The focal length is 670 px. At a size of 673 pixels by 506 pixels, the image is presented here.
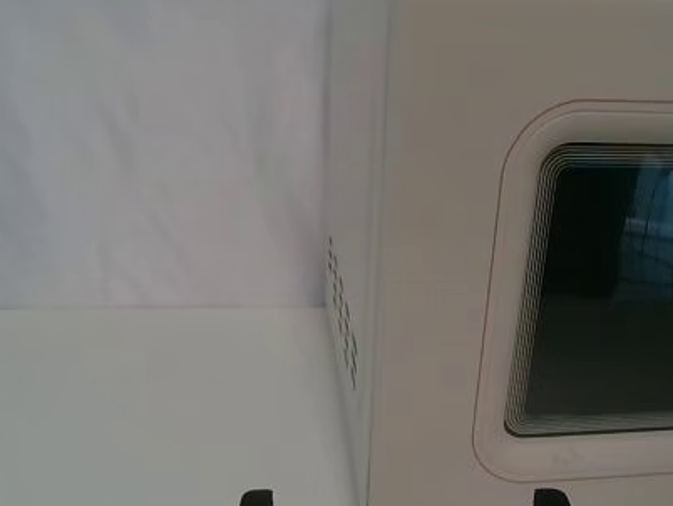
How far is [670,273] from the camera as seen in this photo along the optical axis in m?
0.254

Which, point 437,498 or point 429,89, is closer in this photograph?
point 429,89

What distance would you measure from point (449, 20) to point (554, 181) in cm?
6.8

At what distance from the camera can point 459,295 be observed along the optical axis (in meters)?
0.245

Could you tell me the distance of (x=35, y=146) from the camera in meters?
0.504

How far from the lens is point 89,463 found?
373 millimetres

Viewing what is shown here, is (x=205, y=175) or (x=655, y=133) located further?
(x=205, y=175)

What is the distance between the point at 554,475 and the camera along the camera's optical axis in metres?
0.282

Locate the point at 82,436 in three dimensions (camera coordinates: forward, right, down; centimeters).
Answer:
(39.6, -15.1, 10.9)

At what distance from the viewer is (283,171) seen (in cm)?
52.3

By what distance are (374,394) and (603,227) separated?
109mm

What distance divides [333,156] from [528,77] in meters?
0.237

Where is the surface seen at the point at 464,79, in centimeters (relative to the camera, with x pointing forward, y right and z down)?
(21.4, 4.1, -5.5)

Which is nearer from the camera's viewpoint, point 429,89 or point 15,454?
point 429,89

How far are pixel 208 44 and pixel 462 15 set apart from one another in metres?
0.318

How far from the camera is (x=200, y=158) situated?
51.4 cm

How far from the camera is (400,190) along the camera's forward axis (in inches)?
8.95

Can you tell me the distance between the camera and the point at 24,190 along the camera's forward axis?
1.690 feet

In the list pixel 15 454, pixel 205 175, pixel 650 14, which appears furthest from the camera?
pixel 205 175

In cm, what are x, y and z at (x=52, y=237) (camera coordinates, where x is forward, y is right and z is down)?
(53.0, -22.2, -1.2)

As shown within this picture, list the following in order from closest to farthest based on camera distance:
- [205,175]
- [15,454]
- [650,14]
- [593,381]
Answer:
[650,14] < [593,381] < [15,454] < [205,175]

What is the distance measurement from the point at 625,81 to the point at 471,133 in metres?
0.054

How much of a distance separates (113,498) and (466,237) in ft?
0.789
